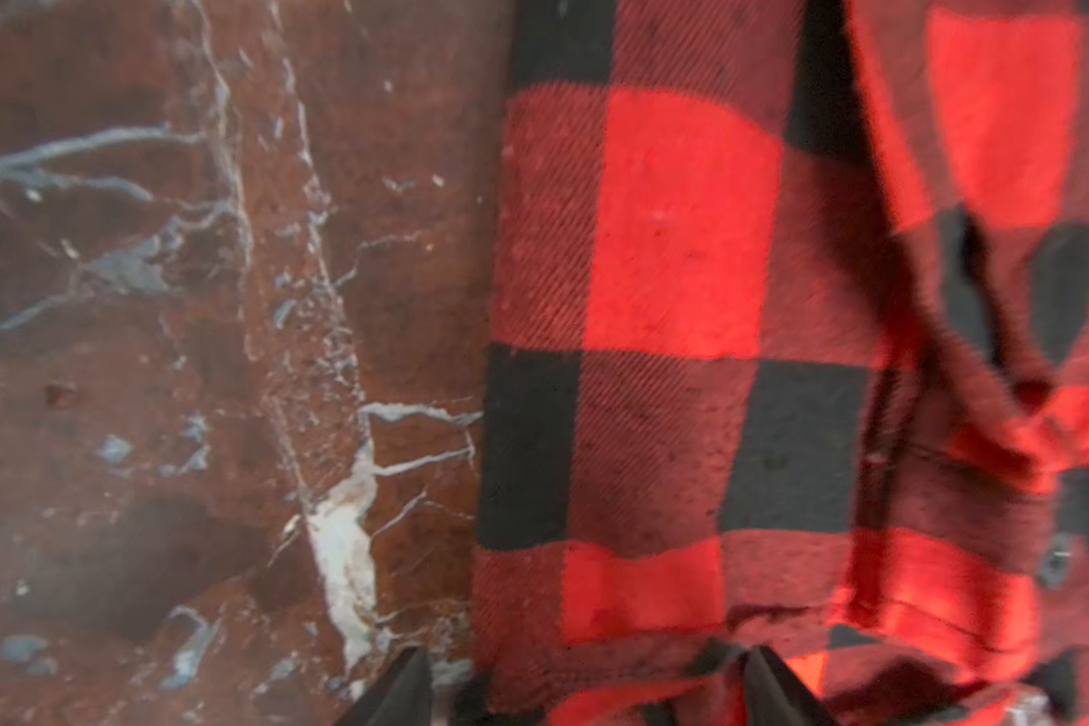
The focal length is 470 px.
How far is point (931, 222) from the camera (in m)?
0.082
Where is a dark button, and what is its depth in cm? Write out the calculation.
Position in the image: (1053, 573)
Opposite edges: (1047, 588), (1067, 534)
Apparent size = √((1067 - 1047)² + (588 - 534)²) = 58 px
Physical size ≈ 1.3 cm
Distance from the camera = focal length · physical size / apparent size = 470 · 1.3 / 58 = 10.5 cm
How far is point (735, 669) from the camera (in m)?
0.100
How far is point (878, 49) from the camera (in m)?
0.079
